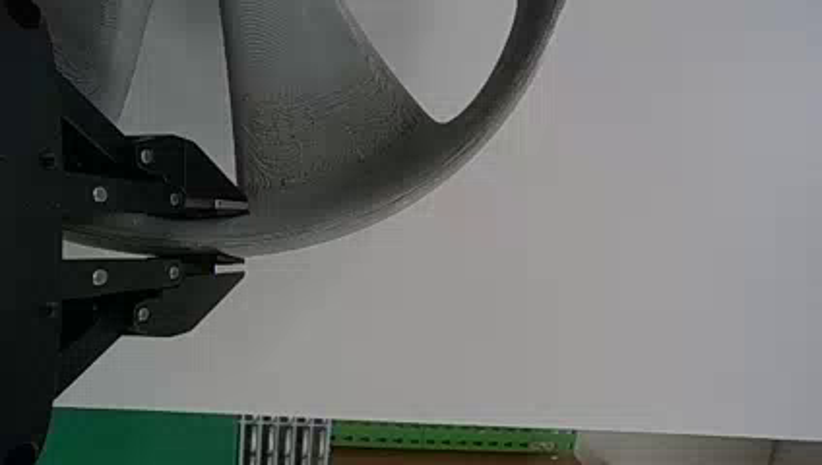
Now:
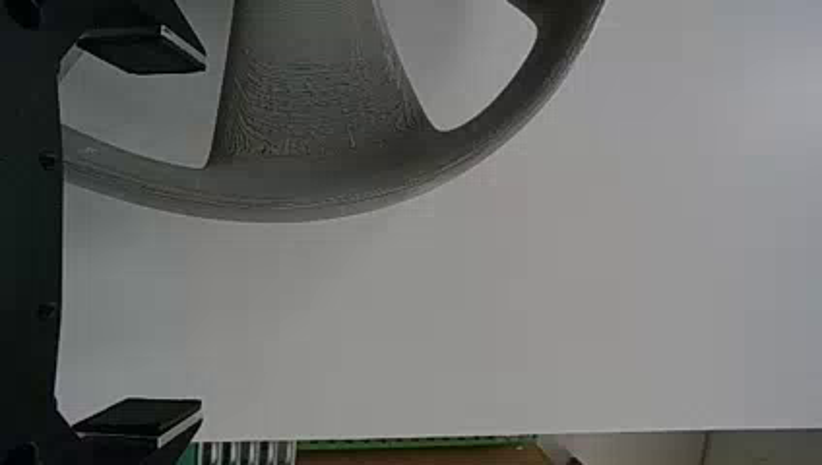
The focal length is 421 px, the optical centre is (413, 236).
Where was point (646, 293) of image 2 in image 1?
[622, 293]
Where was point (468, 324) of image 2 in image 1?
[439, 318]
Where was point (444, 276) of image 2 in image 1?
[416, 272]
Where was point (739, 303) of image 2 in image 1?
[728, 306]
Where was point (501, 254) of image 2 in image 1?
[470, 253]
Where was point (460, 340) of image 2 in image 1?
[432, 332]
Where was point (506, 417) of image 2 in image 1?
[479, 408]
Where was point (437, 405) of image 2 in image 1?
[410, 393]
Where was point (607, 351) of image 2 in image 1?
[582, 349]
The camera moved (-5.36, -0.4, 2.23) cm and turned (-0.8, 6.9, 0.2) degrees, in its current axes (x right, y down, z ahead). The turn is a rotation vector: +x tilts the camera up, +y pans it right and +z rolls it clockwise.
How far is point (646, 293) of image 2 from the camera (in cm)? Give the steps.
Match in image 1: (622, 293)
Lens distortion: small
With the camera's turn undone = (622, 293) rotated by (0.8, -6.9, -0.2) degrees = (562, 284)
Shift in x = 562 - 646 = -84 px
Pixels from centre = 562 - 413 = 149 px
Depth = (focal length * move right - pixels from centre * move ahead) / shift = (421 * (-5.36) - 149 * 2.23) / (-84) = (-2256.56 - 332.27) / (-84) = -2588.83 / (-84) = 30.8 cm
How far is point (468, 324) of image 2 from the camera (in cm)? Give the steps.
Match in image 1: (439, 318)
Lens distortion: small
With the camera's turn undone = (439, 318) rotated by (0.8, -6.9, -0.2) degrees = (389, 312)
Shift in x = 389 - 468 = -79 px
Pixels from centre = 389 - 413 = -24 px
Depth = (focal length * move right - pixels from centre * move ahead) / shift = (421 * (-5.36) - (-24) * 2.23) / (-79) = (-2256.56 - (-53.52)) / (-79) = -2203.04 / (-79) = 27.9 cm
